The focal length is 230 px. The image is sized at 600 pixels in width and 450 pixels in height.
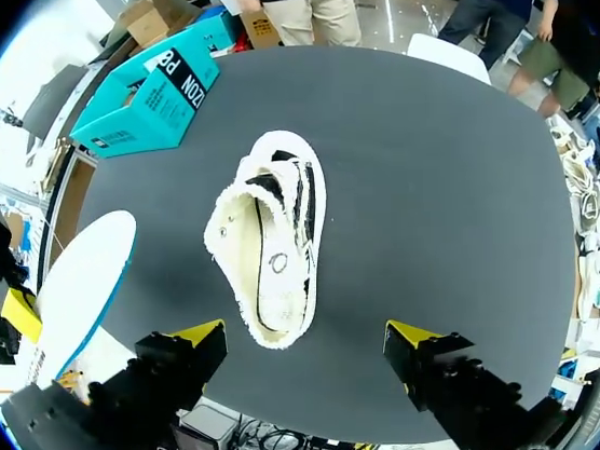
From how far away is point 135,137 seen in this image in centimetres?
33.8

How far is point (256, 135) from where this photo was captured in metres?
0.340

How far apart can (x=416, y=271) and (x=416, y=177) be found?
0.128 m

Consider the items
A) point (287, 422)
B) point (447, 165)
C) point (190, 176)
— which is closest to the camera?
point (287, 422)

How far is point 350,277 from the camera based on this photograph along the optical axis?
263mm

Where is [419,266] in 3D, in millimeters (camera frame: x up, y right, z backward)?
(-50, 148, -251)

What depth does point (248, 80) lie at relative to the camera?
0.386 m

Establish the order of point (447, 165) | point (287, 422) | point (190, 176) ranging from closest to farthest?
1. point (287, 422)
2. point (447, 165)
3. point (190, 176)

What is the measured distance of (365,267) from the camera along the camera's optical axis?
26.3cm

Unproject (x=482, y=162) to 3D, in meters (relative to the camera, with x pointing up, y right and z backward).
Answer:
(0.105, 0.293, -0.267)

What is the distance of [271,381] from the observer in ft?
0.800

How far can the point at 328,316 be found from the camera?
0.255m

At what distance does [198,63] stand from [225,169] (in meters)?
0.259

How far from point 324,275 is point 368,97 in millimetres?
295

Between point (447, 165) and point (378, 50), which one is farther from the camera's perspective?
point (378, 50)

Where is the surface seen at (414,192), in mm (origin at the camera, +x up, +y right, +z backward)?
(45, 154, -275)

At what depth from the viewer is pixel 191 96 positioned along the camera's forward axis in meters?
0.358

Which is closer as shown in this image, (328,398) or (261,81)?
(328,398)

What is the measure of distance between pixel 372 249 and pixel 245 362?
0.222 metres

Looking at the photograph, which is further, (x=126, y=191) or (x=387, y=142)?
(x=126, y=191)

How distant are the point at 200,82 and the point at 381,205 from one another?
41.8 cm

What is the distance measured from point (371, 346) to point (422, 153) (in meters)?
0.274

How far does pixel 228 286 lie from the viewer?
28.6 centimetres
